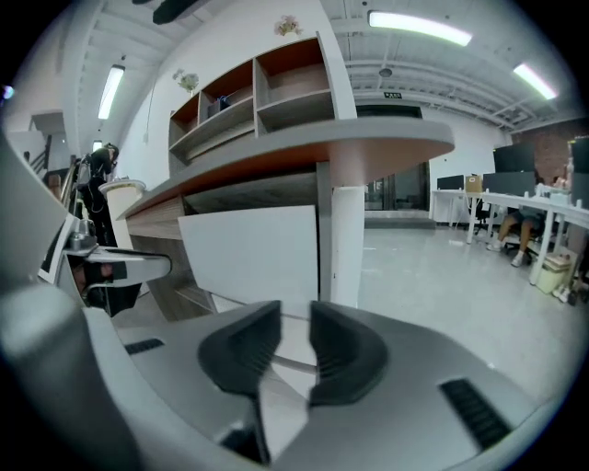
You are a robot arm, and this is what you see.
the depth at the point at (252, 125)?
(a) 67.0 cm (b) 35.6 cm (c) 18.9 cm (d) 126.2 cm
b
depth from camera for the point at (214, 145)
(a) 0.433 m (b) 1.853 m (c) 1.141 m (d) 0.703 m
a
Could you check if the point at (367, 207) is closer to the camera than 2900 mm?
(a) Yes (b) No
a
